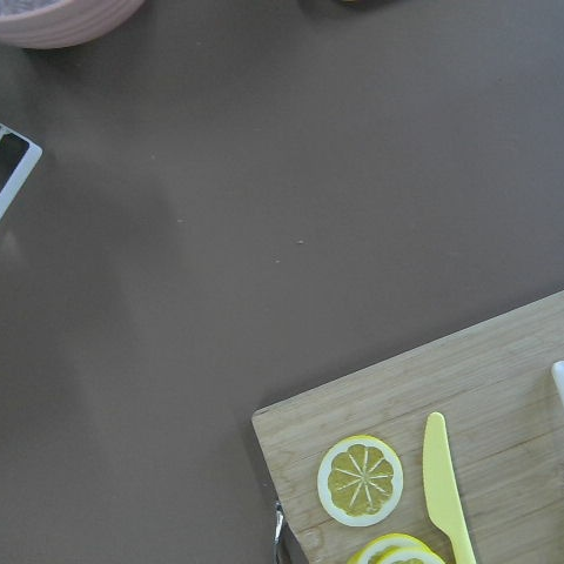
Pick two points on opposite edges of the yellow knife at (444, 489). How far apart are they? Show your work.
Physical span ≈ 2.1 cm
Edges: (425, 494), (456, 487)
Span in pixels = sqrt((456 - 425)^2 + (494 - 487)^2) = 32 px
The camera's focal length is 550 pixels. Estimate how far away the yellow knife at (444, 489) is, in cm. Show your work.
Depth = focal length * physical span / span in pixels = 550 * 2.1 / 32 = 36.1 cm
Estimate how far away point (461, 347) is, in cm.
38.4
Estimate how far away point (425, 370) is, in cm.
38.1
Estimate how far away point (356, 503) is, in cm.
36.7
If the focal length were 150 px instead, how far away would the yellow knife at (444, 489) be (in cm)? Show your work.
Depth = focal length * physical span / span in pixels = 150 * 2.1 / 32 = 9.8 cm
